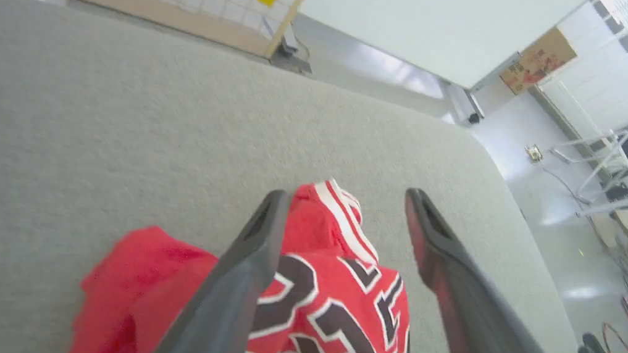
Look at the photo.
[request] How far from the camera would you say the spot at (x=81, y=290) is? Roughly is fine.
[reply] It's roughly 16 cm from the lens.
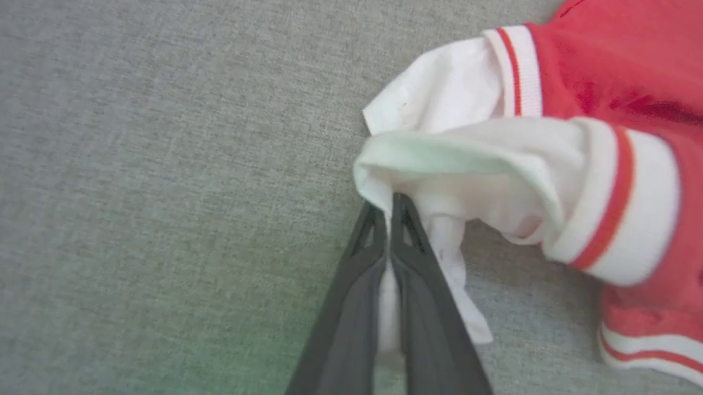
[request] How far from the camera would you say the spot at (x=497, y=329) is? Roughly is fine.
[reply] It's roughly 11 cm from the lens.
